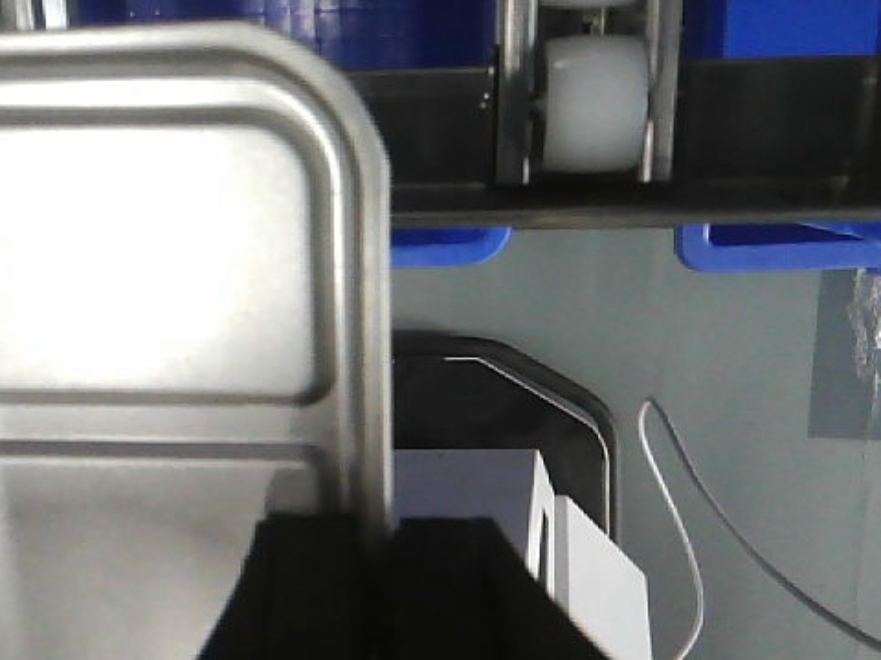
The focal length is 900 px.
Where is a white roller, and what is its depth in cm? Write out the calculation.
Location: (599, 74)
Edges: (546, 104), (646, 104)
Apparent size = 646 − 546 = 100 px
Real size ≈ 2.3 cm
Depth = focal length × real size ÷ apparent size = 900 × 2.3 ÷ 100 = 20.7 cm
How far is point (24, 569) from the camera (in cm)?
14.1
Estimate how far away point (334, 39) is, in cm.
69.8
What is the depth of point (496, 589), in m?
0.10
